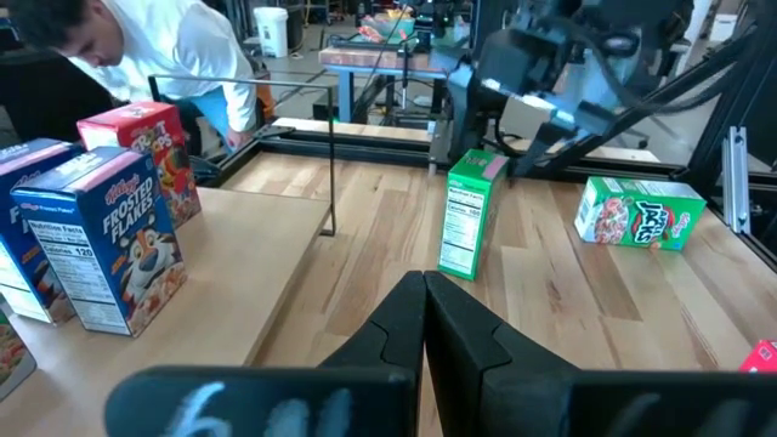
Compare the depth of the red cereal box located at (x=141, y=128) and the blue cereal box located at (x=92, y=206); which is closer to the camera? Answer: The blue cereal box.
